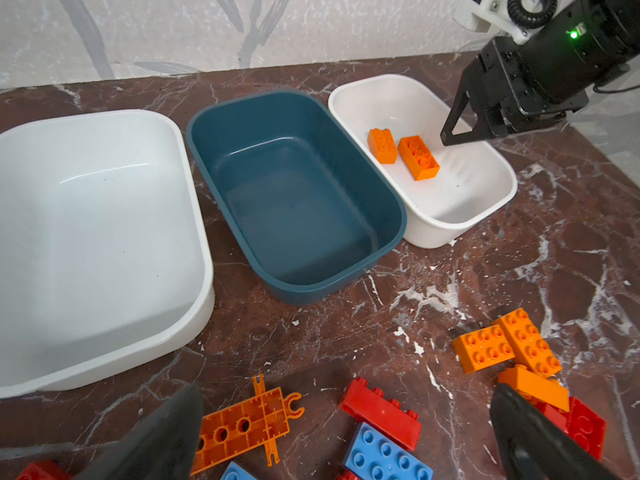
(1) If a robot mixed up left and right and fetched what it thought was the right one of the blue brick at (388, 470) and the glossy studded orange brick at (534, 353) in this image, which would it bring, the glossy studded orange brick at (534, 353) or the blue brick at (388, 470)?
Solution: the blue brick
(2) If a person described the blue brick at (388, 470) as being to the left of the glossy studded orange brick at (534, 353) here, did they get it right?
Solution: yes
(3) In a top-to-bottom list of what's in the photo, would the glossy studded orange brick at (534, 353) be placed ahead of the blue brick at (388, 470)?
Solution: yes
